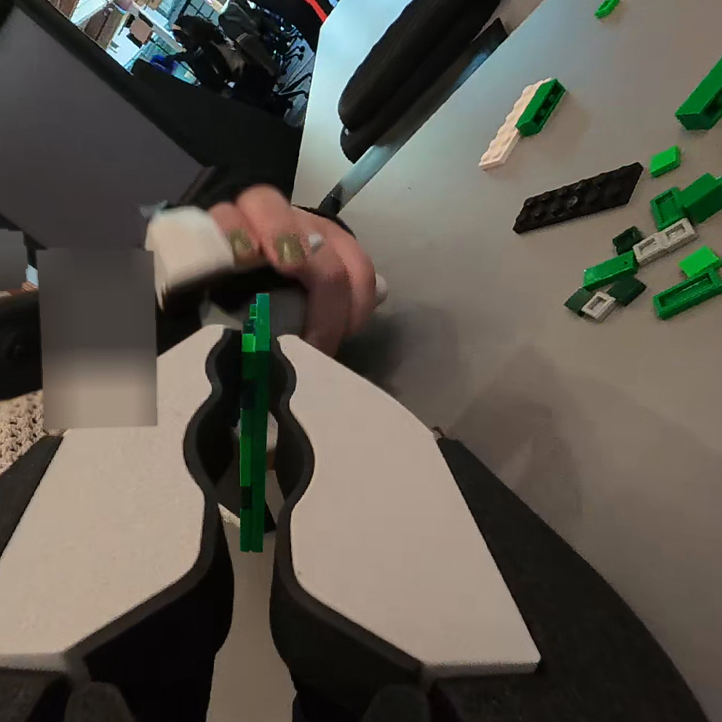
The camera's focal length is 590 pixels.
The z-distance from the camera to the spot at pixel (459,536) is 8 cm.
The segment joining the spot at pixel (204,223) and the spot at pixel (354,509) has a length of 11 cm.
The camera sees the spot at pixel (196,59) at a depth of 436 cm.
